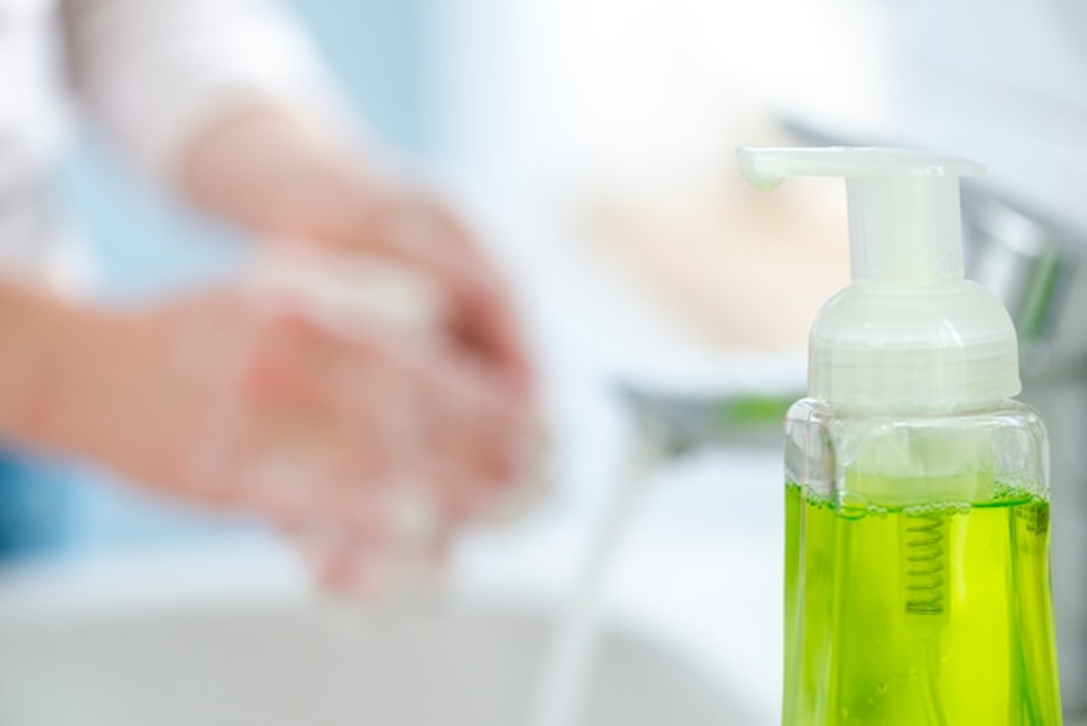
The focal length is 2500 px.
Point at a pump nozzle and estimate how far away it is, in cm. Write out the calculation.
Position in the image: (902, 283)
Endpoints: (846, 148), (950, 405)
Size in pixels = sqrt((950 - 846)^2 + (405 - 148)^2) = 277 px
Real size: about 5.6 cm
Depth = focal length * real size / size in pixels = 2500 * 5.6 / 277 = 50.5 cm
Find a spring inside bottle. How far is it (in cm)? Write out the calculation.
Position in the image: (926, 563)
Endpoints: (926, 514), (926, 613)
Size in pixels = 613 - 514 = 99 px
Real size: about 2.0 cm
Depth = focal length * real size / size in pixels = 2500 * 2.0 / 99 = 50.5 cm
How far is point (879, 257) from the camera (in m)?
0.513
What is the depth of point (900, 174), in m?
0.510
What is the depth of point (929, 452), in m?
0.508
